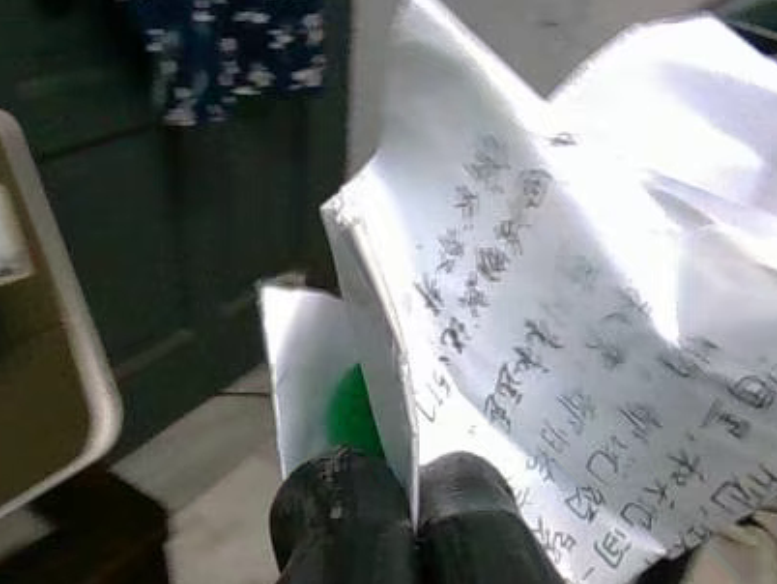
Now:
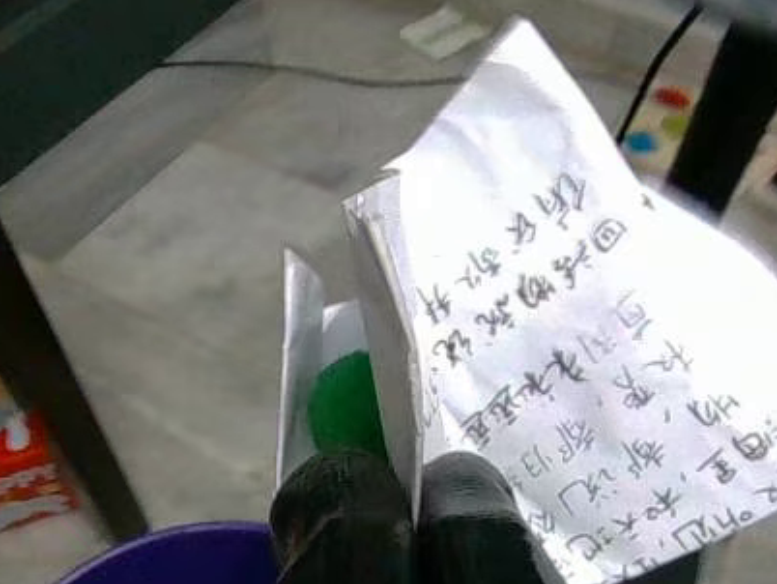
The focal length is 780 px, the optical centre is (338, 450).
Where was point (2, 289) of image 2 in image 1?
out of view
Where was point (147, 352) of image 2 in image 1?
out of view
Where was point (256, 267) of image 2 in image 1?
hidden
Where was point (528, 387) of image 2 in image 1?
moved
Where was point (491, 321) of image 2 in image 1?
moved
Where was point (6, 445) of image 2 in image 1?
out of view
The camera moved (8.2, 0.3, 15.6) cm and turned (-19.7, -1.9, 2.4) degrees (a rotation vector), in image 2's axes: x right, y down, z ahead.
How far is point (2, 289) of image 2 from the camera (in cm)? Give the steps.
Same point in image 1: out of view, so can't triangulate
Depth by eye ≈ 46.3 cm
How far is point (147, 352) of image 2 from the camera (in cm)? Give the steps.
Same point in image 1: out of view, so can't triangulate
Depth by eye ≈ 86.4 cm
